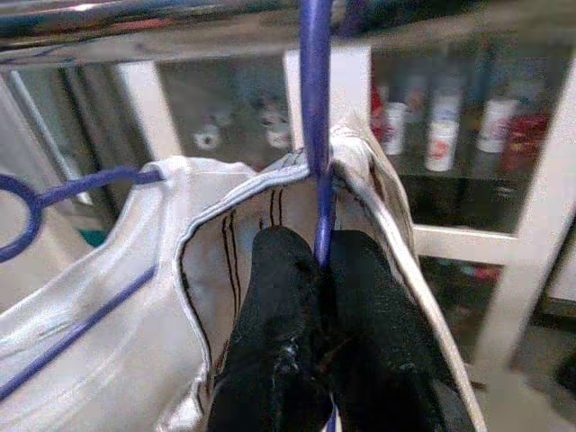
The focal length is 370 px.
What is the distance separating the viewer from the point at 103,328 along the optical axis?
10.70 inches

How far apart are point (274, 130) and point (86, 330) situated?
0.605 metres

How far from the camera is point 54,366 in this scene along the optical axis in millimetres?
247

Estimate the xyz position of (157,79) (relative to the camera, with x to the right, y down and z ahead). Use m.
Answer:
(-0.255, -0.257, 0.703)

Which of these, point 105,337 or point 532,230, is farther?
point 532,230

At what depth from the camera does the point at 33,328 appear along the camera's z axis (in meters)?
0.238

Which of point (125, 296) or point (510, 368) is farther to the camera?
point (510, 368)

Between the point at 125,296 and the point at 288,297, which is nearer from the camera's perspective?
the point at 288,297

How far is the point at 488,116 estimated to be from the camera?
606 mm

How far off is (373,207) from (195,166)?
23.6 centimetres

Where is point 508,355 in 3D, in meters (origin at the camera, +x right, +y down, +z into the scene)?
(0.481, 0.313, 0.788)

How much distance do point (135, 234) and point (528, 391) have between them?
40.39 inches

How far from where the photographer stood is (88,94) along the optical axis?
1098mm

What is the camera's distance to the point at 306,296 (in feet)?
0.218

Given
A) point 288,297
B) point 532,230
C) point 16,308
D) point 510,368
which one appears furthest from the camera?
point 510,368

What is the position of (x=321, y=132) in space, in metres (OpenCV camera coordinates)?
(0.007, -0.017, 0.079)

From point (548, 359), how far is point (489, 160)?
65.1 centimetres

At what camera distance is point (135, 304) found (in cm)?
29.0

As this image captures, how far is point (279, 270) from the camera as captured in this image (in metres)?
0.072

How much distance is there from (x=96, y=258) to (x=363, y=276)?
10.15 inches

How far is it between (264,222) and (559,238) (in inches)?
25.52

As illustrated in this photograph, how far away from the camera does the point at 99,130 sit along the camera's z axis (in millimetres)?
1178

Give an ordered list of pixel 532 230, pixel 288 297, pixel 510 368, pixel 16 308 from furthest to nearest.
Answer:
pixel 510 368 > pixel 532 230 > pixel 16 308 > pixel 288 297
